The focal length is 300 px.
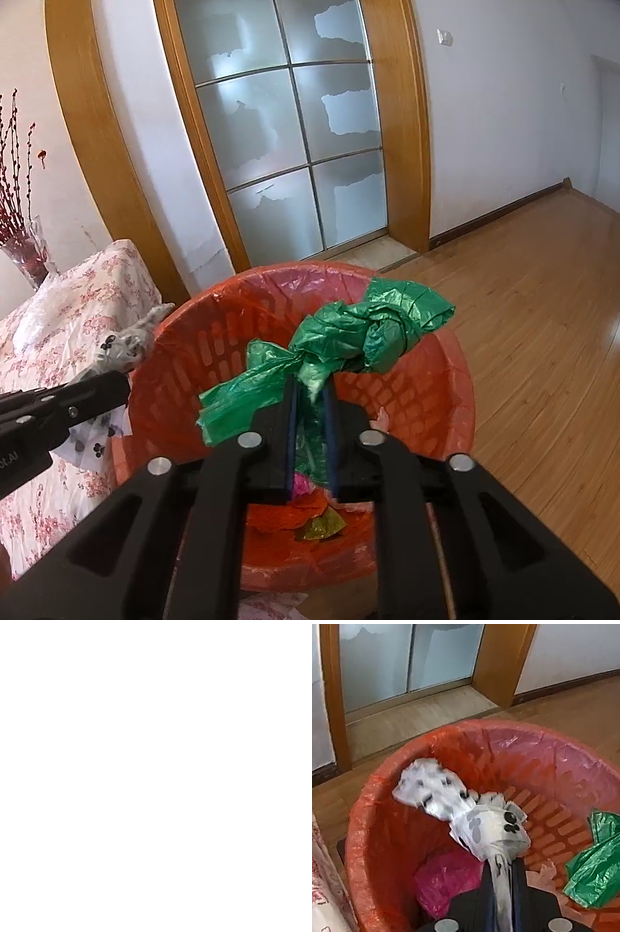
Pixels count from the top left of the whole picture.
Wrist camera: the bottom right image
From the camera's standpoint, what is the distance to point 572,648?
1723mm

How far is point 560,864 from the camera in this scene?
0.373 m

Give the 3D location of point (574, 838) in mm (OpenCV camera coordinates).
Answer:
(133, 75, 346)

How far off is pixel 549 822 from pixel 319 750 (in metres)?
0.966

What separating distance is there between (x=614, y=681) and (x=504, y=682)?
56.92 inches

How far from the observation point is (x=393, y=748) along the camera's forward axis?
4.394ft

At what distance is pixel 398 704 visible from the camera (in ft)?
5.131

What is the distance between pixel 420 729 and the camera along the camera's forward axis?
1.462 meters

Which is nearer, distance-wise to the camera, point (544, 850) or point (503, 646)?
point (544, 850)

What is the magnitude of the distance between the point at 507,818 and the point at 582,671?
2243 millimetres

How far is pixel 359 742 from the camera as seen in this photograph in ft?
4.369

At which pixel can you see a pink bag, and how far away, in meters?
(444, 880), 0.355 meters

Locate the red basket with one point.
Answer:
(372, 846)

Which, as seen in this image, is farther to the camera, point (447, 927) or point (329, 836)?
point (329, 836)

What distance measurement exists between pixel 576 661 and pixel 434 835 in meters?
1.917

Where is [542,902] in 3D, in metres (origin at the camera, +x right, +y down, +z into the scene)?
(0.023, 0.039, 0.086)

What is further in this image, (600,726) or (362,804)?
(600,726)

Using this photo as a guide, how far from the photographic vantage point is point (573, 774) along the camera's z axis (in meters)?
0.312

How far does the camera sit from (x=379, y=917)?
158 millimetres

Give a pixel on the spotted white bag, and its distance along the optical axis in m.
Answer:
[478, 817], 0.124 m
